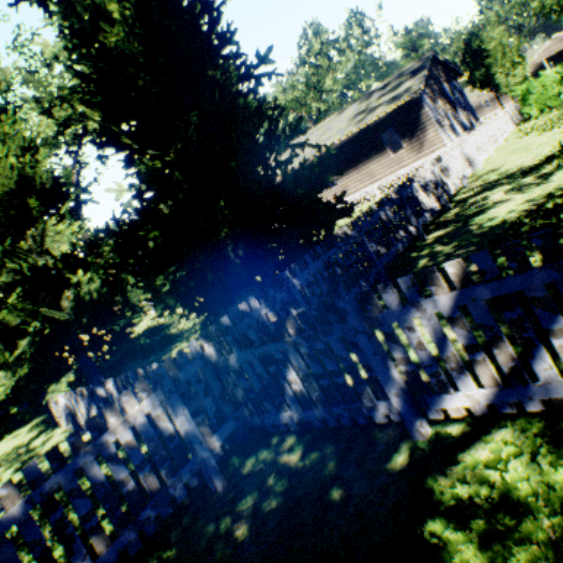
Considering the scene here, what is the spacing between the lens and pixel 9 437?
16.6 metres

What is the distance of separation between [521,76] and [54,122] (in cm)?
4102

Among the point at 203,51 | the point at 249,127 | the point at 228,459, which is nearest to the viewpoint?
the point at 228,459

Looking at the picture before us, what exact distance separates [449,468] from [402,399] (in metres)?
0.62

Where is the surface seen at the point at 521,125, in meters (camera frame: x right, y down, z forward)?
(12.94, -8.55, 24.62)

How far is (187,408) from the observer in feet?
17.7

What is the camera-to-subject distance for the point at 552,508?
2.94m

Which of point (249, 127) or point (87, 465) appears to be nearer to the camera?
point (87, 465)

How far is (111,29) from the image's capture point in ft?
24.7

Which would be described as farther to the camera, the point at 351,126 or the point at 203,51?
the point at 351,126

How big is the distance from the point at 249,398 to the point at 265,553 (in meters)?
2.16

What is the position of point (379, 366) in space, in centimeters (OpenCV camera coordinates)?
(83, 69, 418)

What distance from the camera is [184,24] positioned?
842 centimetres

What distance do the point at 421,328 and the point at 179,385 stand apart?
326 cm

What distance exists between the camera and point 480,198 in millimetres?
12469

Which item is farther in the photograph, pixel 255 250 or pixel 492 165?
pixel 492 165

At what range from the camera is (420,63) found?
27.5 m

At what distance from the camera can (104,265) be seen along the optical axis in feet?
43.4

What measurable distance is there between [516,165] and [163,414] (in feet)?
43.4

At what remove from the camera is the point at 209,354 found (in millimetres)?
5776

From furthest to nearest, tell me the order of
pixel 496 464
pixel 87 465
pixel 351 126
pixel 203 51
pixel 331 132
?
pixel 331 132
pixel 351 126
pixel 203 51
pixel 87 465
pixel 496 464

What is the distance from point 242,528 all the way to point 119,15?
819cm

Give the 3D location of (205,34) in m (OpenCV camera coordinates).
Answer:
(-1.62, -5.27, 9.26)
